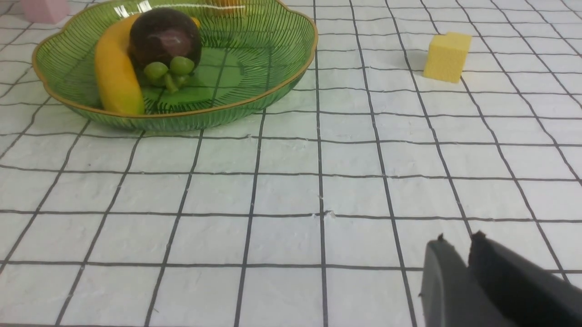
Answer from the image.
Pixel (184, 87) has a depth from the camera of 39.2 cm.
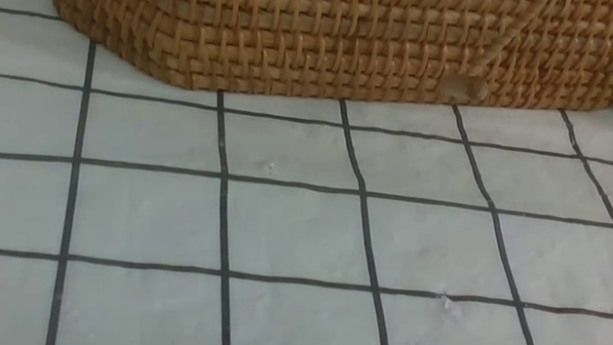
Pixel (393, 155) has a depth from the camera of 32.5 cm.
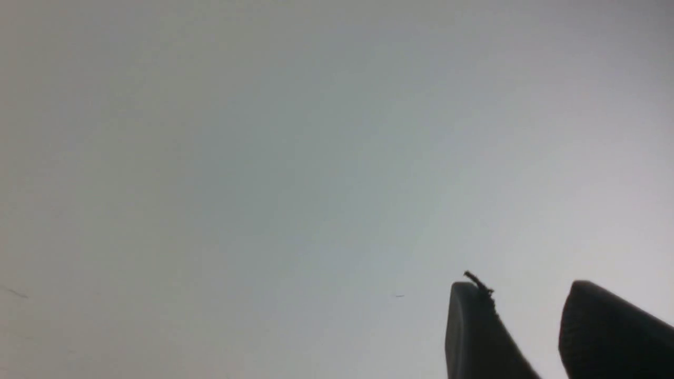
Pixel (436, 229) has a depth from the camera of 38.4 cm.
